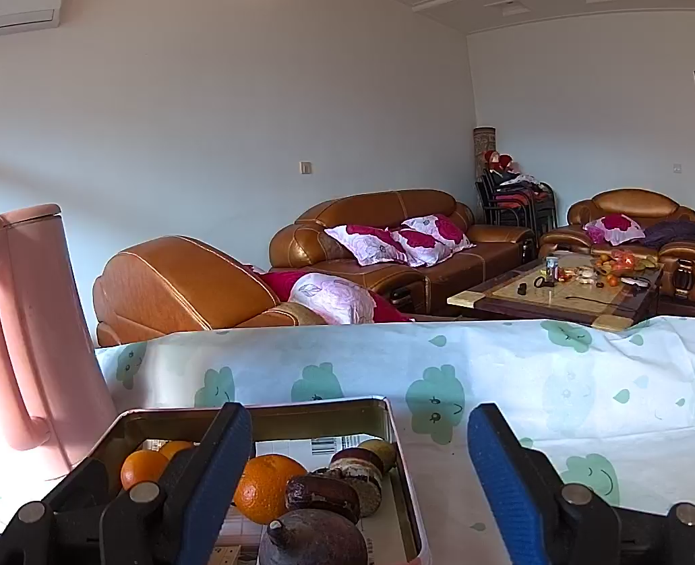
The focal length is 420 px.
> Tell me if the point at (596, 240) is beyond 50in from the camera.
Yes
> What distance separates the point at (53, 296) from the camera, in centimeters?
Depth: 27.5cm.
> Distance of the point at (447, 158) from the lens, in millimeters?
I'd estimate 4098mm.
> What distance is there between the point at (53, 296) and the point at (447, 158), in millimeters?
Approximately 4236mm.
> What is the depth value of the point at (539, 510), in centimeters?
It's about 6.8cm away.
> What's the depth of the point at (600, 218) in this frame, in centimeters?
The camera is 334.0cm from the point at (600, 218).
